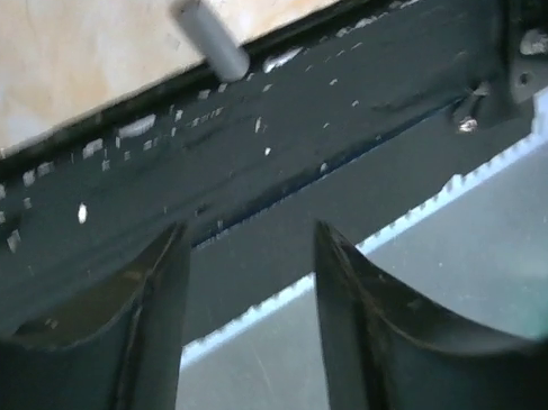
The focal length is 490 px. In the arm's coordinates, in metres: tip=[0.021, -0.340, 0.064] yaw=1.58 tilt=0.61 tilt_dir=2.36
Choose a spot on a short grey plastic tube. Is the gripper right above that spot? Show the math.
Short grey plastic tube: at (209, 37)
Spot straight below the gripper: (187, 163)
Error right in the image ≈ 0.010 m
Error up in the image ≈ 0.050 m
Image right, in the arm's axes = (cos(yaw), sin(yaw)) = (cos(1.58), sin(1.58)) = (-0.009, 1.000)
Image up, in the arm's axes = (-sin(yaw), cos(yaw)) = (-1.000, -0.009)
Move = error right × image right + error up × image up = 0.010 × (-0.009, 1.000) + 0.050 × (-1.000, -0.009) = (-0.050, 0.010) m
Goal = tip + move = (0.021, -0.340) + (-0.050, 0.010) = (-0.029, -0.330) m
Distance to move = √((-0.050)² + 0.010²) = 0.051 m
Lined up (within 0.02 m)? 0.051 ≥ 0.02, so no
